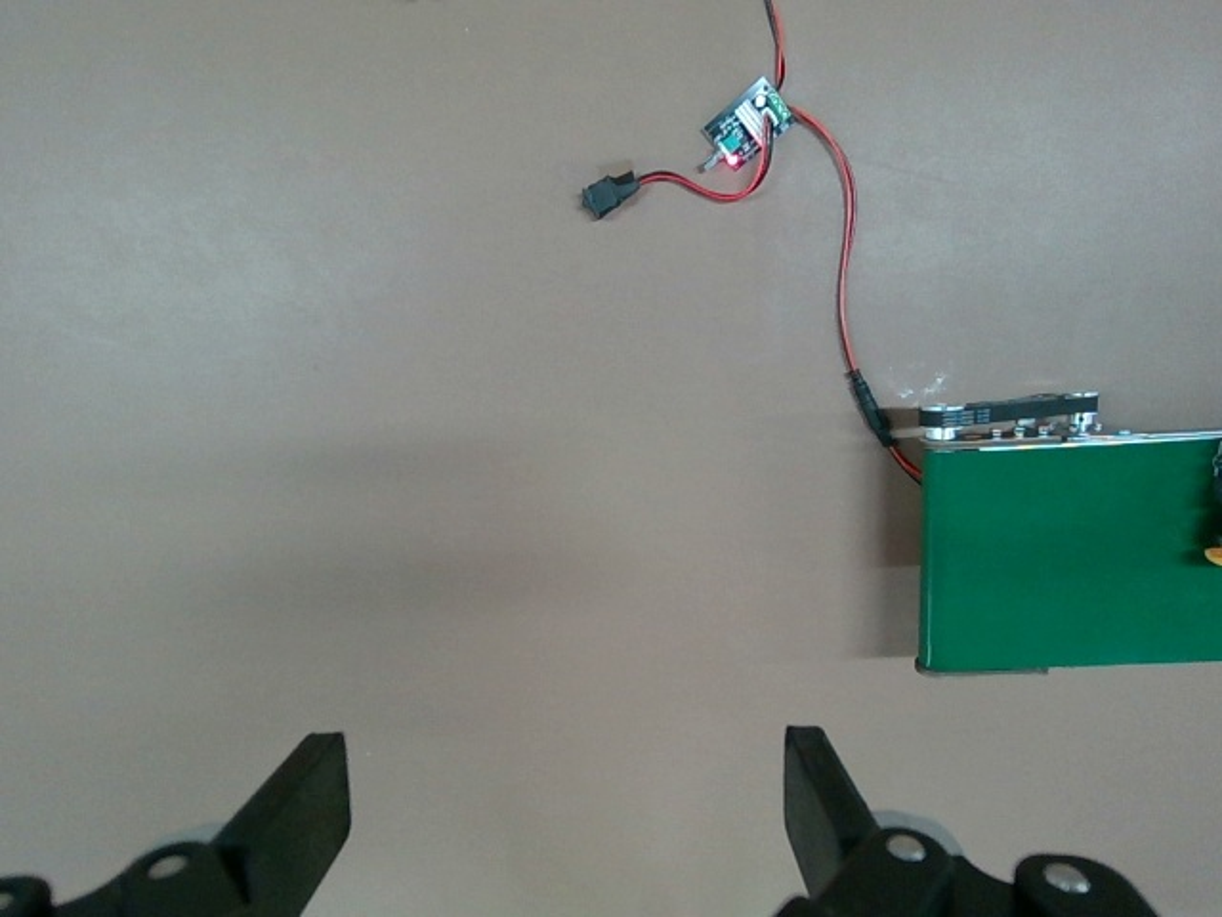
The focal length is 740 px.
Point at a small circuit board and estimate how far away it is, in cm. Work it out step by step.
Location: (736, 132)
Endpoints: (710, 156), (780, 97)
Apparent size = √((780 - 710)² + (156 - 97)²) = 92 px
Actual size ≈ 5.6 cm
Depth = focal length · actual size / apparent size = 740 · 5.6 / 92 = 45.0 cm
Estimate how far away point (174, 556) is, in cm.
57.3
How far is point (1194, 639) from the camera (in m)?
0.471
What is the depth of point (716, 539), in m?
0.549
